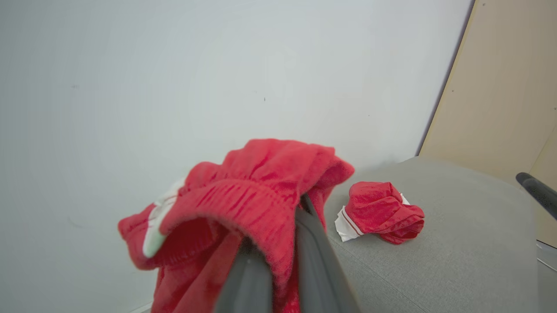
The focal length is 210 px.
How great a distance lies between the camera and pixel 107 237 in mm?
422

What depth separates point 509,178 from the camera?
1142mm

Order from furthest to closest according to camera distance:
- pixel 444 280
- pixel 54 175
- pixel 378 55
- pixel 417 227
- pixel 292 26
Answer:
pixel 378 55
pixel 292 26
pixel 417 227
pixel 444 280
pixel 54 175

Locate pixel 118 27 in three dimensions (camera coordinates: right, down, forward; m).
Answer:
(-0.252, -0.217, 0.317)

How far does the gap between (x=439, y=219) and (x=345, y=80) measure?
0.508 meters

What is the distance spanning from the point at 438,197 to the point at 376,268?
39.1 centimetres

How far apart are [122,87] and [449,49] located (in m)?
1.698

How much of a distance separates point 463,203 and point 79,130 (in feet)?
3.137

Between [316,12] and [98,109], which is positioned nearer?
[98,109]

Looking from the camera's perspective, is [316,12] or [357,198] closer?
[357,198]

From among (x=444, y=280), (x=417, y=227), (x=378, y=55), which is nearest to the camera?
(x=444, y=280)

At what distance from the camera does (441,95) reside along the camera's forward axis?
57.25 inches

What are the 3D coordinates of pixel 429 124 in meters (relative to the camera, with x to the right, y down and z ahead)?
(1.104, -0.301, 1.510)

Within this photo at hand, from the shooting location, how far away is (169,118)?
0.417 m

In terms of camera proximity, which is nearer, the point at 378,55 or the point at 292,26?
the point at 292,26

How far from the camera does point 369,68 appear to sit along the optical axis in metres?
0.778

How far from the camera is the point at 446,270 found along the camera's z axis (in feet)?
1.338

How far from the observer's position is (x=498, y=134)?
115.3cm

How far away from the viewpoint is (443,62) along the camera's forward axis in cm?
125.5

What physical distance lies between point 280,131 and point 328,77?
0.239 m

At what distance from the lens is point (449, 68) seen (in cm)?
136.1

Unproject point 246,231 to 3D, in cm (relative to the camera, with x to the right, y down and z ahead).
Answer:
(-1.0, 2.1, 6.7)

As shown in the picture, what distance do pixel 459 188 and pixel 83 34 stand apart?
1047mm
